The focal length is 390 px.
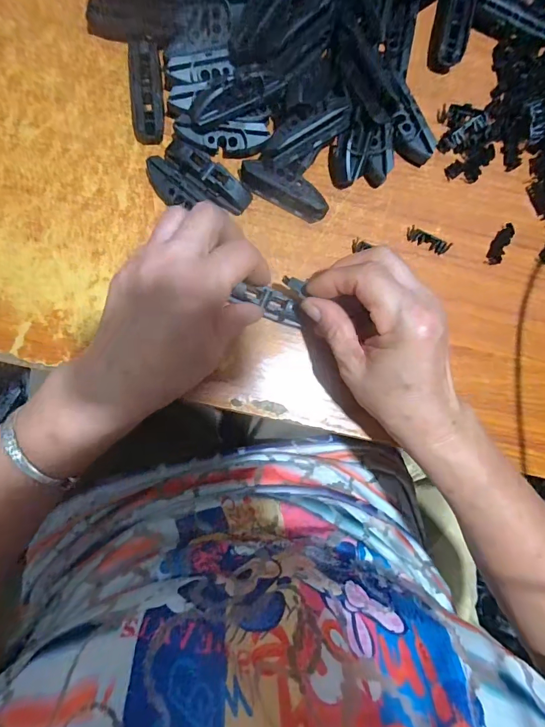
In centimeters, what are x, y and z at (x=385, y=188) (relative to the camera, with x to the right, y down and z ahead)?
(9.3, -14.3, 32.1)

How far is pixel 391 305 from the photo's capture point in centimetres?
22.3

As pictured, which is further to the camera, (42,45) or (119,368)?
(42,45)

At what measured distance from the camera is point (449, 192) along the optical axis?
32.8 cm

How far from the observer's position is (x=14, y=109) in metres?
0.296

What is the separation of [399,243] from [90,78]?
27.4 centimetres

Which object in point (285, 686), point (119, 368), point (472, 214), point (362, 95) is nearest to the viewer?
point (285, 686)

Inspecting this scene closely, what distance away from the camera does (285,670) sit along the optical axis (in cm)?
18.3

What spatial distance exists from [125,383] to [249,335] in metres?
0.110

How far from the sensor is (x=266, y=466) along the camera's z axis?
0.369 meters

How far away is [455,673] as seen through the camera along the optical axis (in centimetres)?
18.9

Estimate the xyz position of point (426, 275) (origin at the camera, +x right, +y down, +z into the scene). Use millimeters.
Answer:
(127, -72, 323)

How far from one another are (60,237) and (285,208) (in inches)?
6.83

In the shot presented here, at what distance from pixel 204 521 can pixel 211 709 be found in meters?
0.152

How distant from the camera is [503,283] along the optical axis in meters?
0.327

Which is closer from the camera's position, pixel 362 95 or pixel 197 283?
pixel 197 283

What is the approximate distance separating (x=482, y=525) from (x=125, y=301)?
0.268 meters

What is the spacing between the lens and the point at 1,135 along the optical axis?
0.295 meters

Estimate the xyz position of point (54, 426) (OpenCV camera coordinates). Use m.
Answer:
(-0.120, 0.035, 0.215)

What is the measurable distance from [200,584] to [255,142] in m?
0.302

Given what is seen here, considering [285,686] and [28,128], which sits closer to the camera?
[285,686]

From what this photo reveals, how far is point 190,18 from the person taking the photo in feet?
0.979

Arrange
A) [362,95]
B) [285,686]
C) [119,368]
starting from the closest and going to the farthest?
1. [285,686]
2. [119,368]
3. [362,95]
